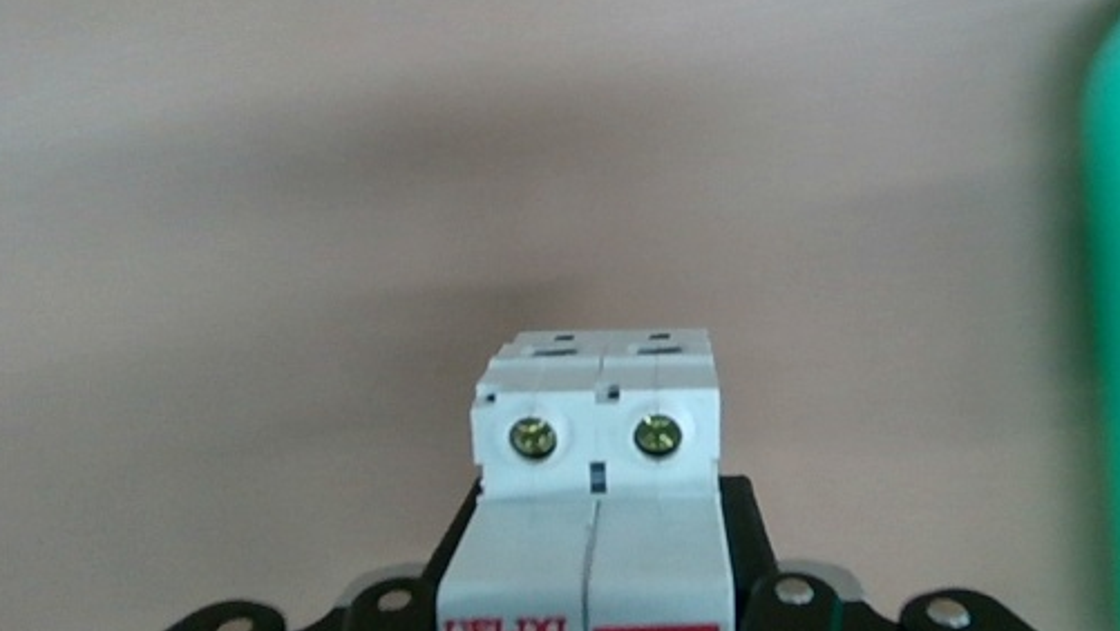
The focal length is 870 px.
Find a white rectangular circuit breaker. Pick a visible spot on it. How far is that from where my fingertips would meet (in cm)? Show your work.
Where the fingertips would meet: pixel (612, 520), depth ≈ 16.4 cm
White rectangular circuit breaker: pixel (586, 587), depth ≈ 10.6 cm
Ahead = object depth - fingertip depth = 10.6 - 16.4 = -5.8 cm
Right of the fingertips ≈ 0.1 cm
Down from the fingertips ≈ -1.3 cm
Total distance = sqrt(ahead^2 + right^2 + down^2) = sqrt((-5.8)^2 + 0.1^2 + (-1.3)^2) = 5.9 cm
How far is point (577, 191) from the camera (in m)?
0.252
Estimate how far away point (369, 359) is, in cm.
26.0
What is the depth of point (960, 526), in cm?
27.4
